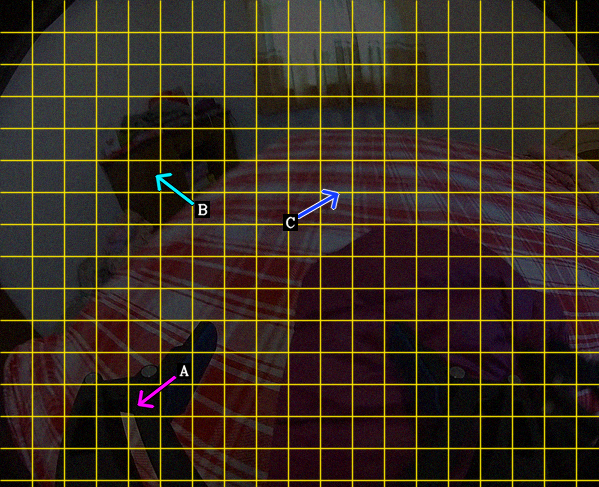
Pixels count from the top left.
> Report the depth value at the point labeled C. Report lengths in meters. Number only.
0.42
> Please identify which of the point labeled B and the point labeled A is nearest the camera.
point labeled A
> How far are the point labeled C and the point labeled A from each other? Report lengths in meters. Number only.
0.42
